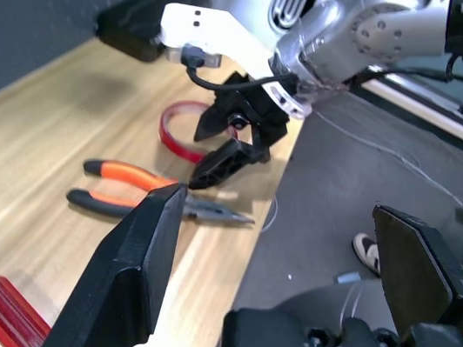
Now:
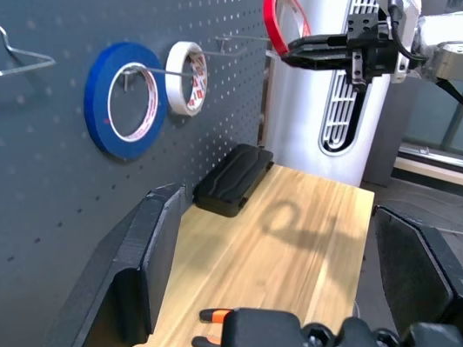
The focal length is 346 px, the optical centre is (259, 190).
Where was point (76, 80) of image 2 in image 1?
out of view
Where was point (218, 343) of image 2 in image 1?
[104, 201]
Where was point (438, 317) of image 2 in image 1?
on the gripper
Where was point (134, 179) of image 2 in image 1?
out of view
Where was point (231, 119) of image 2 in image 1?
out of view
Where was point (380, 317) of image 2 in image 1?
[295, 214]
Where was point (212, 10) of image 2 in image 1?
out of view
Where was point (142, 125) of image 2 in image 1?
out of view
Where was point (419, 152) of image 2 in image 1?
hidden
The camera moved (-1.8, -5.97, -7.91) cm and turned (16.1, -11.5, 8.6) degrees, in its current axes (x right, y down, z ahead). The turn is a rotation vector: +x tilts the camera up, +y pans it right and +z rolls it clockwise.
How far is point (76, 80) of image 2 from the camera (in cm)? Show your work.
In image 1: out of view, so can't triangulate
Estimated depth ≈ 29.5 cm
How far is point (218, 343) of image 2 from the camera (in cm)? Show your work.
In image 1: (104, 201)
Lens distortion: small
Corrected for the turn = (104, 201) rotated by (-16.1, 11.5, -8.6) degrees = (186, 316)
Shift in x = 186 − 218 = -32 px
Pixels from centre = 186 − 259 = -73 px
Depth = (focal length × move right − pixels from centre × move ahead) / shift = (346 × (-1.8) − (-73) × (-7.91)) / (-32) = (-622.8 − 577.43) / (-32) = -1200.23 / (-32) = 37.5 cm
